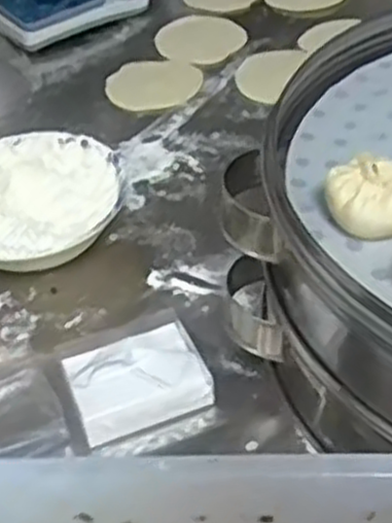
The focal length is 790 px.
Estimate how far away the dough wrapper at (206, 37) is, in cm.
112.7
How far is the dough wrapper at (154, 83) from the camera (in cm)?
106.1
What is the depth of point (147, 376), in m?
0.65
